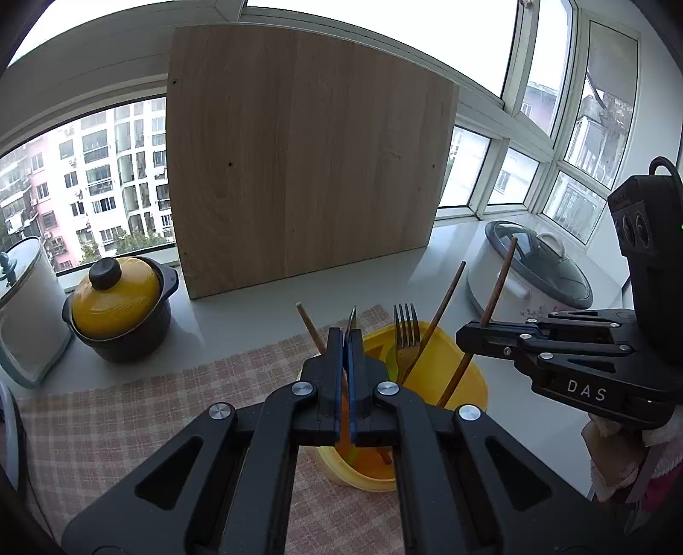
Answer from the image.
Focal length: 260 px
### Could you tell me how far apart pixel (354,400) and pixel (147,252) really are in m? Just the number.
0.515

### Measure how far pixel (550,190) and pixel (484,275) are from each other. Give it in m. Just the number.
1.325

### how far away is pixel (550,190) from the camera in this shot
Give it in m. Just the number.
1.164

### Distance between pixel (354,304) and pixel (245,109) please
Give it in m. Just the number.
0.347

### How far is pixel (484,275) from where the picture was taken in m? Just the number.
0.430

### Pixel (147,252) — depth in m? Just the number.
0.409

